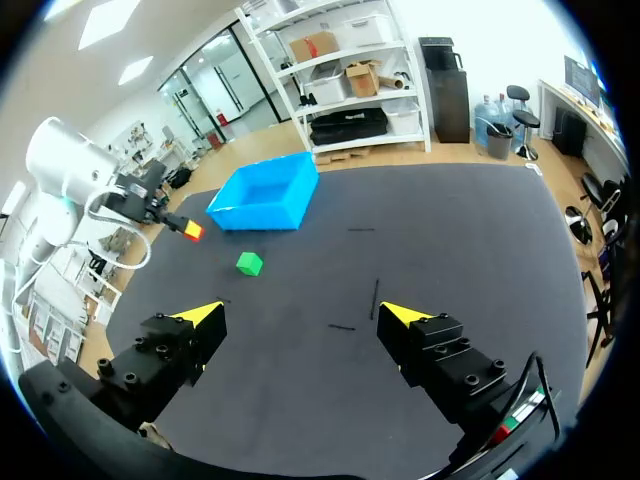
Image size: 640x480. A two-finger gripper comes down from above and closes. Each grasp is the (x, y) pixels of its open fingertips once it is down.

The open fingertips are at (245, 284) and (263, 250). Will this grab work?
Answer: Yes

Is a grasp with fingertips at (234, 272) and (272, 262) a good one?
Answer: Yes

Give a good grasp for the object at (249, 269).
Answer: [[245, 279], [258, 254]]

